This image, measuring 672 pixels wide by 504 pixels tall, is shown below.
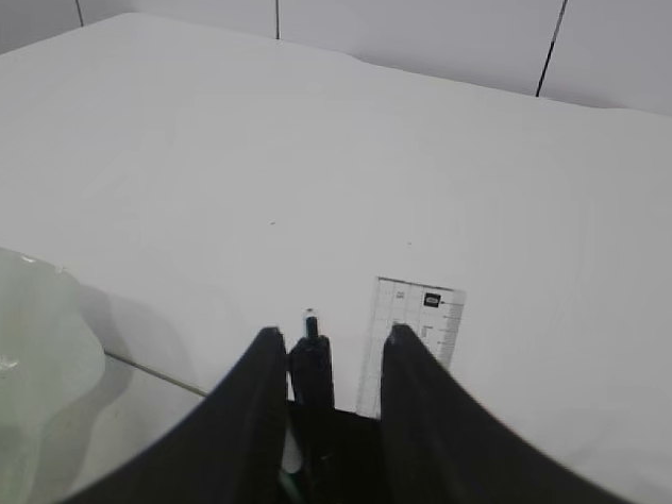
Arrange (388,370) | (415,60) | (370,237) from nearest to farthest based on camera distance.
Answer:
(388,370)
(370,237)
(415,60)

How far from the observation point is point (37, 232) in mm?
428

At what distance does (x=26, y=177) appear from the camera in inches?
19.25

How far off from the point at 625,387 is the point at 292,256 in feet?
0.81

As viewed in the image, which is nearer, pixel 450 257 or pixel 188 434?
pixel 188 434

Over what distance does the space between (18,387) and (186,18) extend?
0.73 metres

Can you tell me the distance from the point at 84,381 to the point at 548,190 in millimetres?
428

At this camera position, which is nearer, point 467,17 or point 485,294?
point 485,294

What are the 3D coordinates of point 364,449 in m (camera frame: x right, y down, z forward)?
(0.010, 0.073, 0.198)

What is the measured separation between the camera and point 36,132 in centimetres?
55.4

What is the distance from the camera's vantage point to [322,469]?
0.653ft

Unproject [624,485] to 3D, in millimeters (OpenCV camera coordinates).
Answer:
(155, 125, 287)

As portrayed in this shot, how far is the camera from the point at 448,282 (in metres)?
0.40

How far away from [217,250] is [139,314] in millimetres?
81

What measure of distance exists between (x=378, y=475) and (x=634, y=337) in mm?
254

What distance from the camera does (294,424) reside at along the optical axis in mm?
196

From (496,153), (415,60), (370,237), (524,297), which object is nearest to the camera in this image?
(524,297)

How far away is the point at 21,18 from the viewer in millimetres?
1056

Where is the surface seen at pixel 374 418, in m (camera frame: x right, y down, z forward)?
(0.014, 0.061, 0.194)

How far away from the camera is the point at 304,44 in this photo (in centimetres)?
79.4

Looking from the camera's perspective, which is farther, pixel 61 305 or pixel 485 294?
pixel 485 294

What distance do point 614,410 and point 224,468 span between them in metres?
0.32

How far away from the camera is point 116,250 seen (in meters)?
0.42
